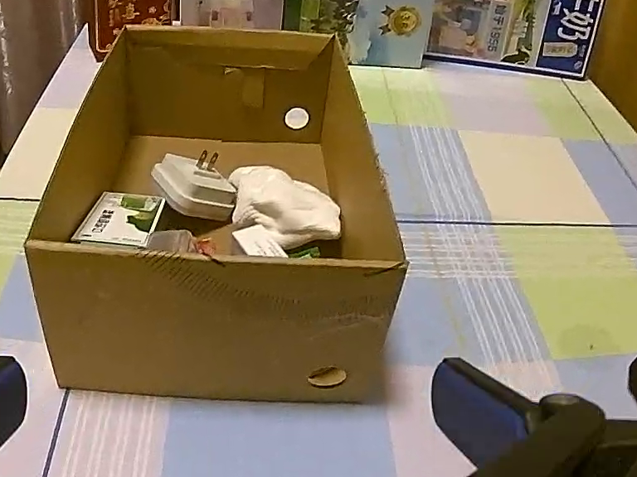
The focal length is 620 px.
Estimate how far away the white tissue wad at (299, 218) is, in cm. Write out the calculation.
Actual size ~ 9.9 cm
Opposite edges: (233, 184), (337, 237)
Size in the image = sqrt((337 - 233)**2 + (237 - 184)**2) = 117 px
Depth = focal length * actual size / size in the image = 620 * 9.9 / 117 = 52.5 cm
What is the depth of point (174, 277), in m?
0.335
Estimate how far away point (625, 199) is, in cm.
61.4
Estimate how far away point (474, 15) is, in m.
0.816
